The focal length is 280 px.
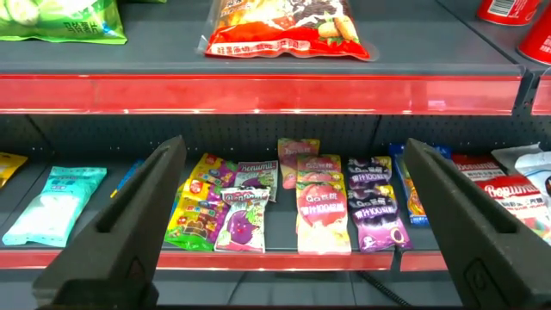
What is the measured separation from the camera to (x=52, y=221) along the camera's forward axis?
610 mm

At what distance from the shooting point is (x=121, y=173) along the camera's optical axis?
2.381 feet

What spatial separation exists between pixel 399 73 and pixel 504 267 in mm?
250

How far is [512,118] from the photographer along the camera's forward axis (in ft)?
2.345

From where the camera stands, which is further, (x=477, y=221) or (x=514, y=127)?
(x=514, y=127)

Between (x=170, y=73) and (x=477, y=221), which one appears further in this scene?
(x=170, y=73)

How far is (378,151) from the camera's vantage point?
2.503ft

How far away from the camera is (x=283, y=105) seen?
0.950 feet

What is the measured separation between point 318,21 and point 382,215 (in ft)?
1.538

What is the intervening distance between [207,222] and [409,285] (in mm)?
716

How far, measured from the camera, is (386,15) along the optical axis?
0.397 m

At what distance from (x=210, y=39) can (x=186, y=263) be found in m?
0.464

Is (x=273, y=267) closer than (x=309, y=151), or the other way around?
(x=273, y=267)

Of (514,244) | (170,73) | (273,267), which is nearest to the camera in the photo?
(514,244)

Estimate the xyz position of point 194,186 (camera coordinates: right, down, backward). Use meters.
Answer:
(-0.191, 0.060, -0.669)

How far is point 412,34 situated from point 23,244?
819mm

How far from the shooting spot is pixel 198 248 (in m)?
0.576

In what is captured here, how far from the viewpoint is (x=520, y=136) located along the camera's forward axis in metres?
0.754

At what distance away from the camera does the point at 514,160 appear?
72.4cm

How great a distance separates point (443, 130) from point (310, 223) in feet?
1.446

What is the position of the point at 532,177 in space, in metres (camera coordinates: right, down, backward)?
(0.610, 0.038, -0.664)

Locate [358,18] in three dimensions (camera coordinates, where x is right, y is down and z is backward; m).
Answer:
(0.116, -0.198, -0.387)

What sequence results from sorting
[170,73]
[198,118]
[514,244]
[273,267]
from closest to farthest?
[514,244] → [170,73] → [273,267] → [198,118]
